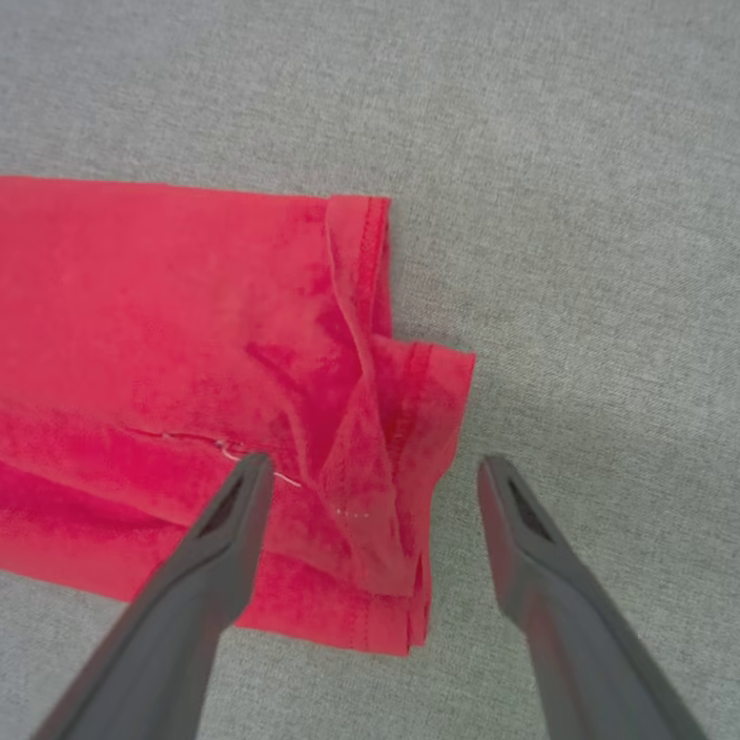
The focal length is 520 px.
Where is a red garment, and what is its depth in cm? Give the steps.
Location: (6, 353)
Edges: (52, 581), (90, 182)
Size in the image = √((90 - 52)² + (581 - 182)²) = 401 px
Real size ≈ 13.3 cm
Depth = focal length · real size / size in the image = 520 · 13.3 / 401 = 17.2 cm
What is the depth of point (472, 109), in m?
0.182
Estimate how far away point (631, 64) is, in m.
0.183
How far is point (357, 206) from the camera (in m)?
0.157
